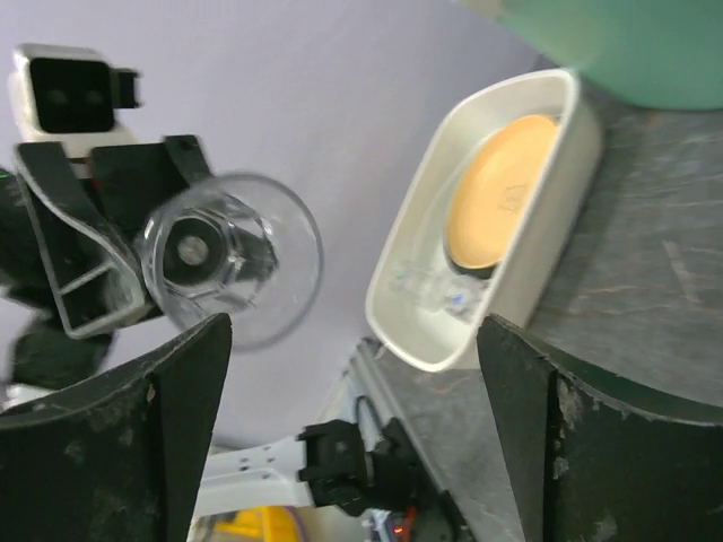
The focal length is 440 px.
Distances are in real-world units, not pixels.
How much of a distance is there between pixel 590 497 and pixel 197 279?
0.174 m

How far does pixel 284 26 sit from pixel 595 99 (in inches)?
16.63

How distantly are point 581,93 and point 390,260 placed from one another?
340 millimetres

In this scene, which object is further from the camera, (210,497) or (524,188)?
(524,188)

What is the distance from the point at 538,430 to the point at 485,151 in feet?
1.824

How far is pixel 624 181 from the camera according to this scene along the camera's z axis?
43.1 cm

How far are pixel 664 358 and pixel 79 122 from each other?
432 mm

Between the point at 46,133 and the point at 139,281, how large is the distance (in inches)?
5.01

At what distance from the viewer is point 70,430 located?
0.067 metres

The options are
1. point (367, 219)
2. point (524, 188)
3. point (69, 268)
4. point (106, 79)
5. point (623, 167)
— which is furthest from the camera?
point (367, 219)

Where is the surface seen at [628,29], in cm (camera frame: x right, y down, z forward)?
(19.2, -17.2, 31.1)

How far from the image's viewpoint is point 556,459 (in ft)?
0.304

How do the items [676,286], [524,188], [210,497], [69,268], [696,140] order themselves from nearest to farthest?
[69,268]
[676,286]
[696,140]
[210,497]
[524,188]

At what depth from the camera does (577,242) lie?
0.456m

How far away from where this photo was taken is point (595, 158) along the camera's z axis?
45.4 centimetres

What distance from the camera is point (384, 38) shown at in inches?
25.89

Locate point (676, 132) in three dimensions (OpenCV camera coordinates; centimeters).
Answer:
(28.9, -12.7, 39.9)

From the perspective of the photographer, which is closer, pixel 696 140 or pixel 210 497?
pixel 696 140

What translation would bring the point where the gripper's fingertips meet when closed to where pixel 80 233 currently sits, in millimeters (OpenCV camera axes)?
(-135, -37, 66)

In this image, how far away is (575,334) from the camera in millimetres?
419

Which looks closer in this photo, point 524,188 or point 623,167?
point 623,167

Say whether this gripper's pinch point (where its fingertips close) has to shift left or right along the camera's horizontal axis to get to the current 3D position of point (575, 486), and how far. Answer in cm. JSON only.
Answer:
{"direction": "right", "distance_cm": 4.4}

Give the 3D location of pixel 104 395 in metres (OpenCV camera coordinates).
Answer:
(-0.048, 0.023, 0.083)

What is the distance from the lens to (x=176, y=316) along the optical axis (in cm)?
19.2

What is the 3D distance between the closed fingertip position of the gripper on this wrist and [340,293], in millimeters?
635

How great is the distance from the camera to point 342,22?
2.085 feet

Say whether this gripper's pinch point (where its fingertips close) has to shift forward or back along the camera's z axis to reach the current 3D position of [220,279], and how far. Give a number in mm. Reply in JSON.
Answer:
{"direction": "forward", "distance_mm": 57}
